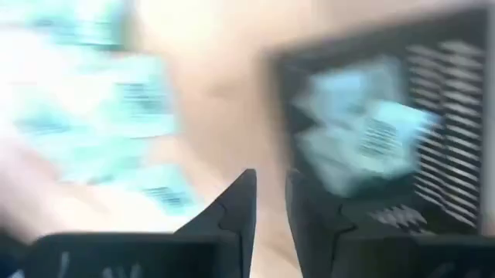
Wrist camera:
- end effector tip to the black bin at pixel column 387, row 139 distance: 13.4 centimeters
